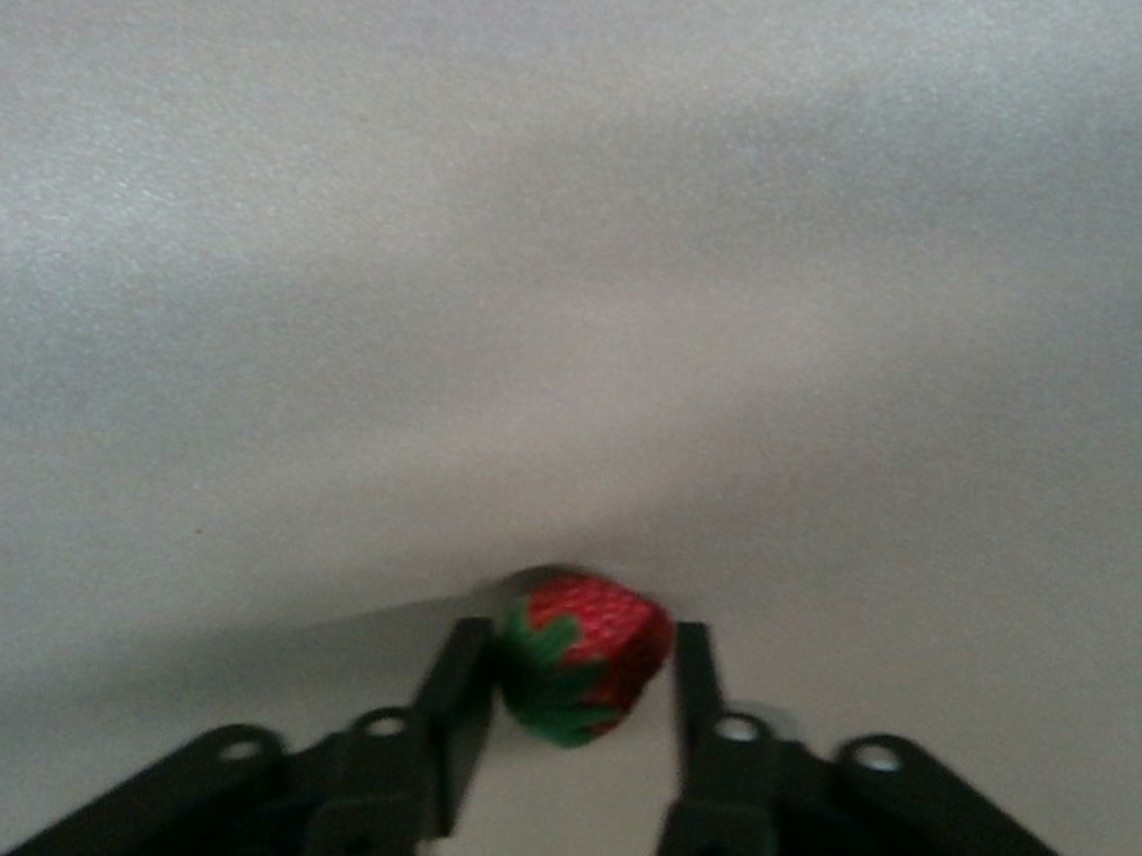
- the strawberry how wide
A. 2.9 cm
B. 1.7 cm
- A
